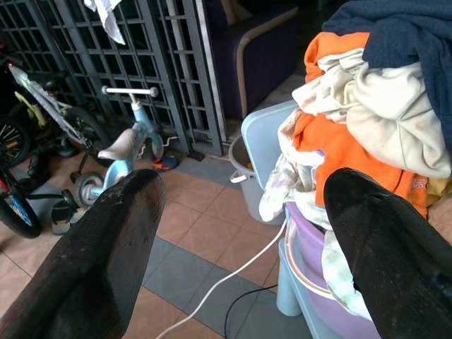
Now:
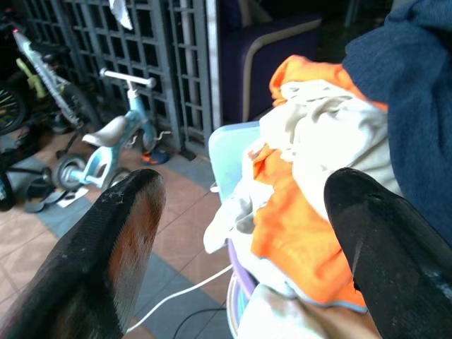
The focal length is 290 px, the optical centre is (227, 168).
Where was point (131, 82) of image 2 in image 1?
[133, 95]
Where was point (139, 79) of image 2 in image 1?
[141, 90]
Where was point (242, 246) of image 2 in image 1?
[304, 204]
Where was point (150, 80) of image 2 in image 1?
[152, 90]
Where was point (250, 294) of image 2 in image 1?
[322, 240]
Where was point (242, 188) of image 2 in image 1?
[285, 161]
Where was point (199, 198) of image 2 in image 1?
[218, 193]
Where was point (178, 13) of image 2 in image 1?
[168, 21]
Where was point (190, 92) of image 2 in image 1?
[189, 95]
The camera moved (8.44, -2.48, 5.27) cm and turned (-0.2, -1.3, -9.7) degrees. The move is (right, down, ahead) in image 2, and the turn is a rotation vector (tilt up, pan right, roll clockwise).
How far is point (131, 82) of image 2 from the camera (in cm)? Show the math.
In image 1: (133, 95)
Lens distortion: small
With the camera's turn undone = (133, 95) rotated by (0.2, 1.3, 9.7) degrees = (154, 80)
Disparity in x = 154 - 131 = 23 px
Pixels from centre = 154 - 227 = -73 px
Depth = (focal length × move right - pixels from centre × move ahead) / disparity = (290 × 8.44 - (-73) × 5.27) / 23 = (2447.6 - (-384.71)) / 23 = 2832.31 / 23 = 123.1 cm
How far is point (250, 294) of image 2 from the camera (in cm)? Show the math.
In image 1: (322, 240)
Lens distortion: small
With the camera's turn undone = (322, 240) rotated by (0.2, 1.3, 9.7) degrees = (316, 255)
Disparity in x = 316 - 250 = 66 px
Pixels from centre = 316 - 227 = 89 px
Depth = (focal length × move right - pixels from centre × move ahead) / disparity = (290 × 8.44 - 89 × 5.27) / 66 = (2447.6 - 469.03) / 66 = 1978.57 / 66 = 30.0 cm
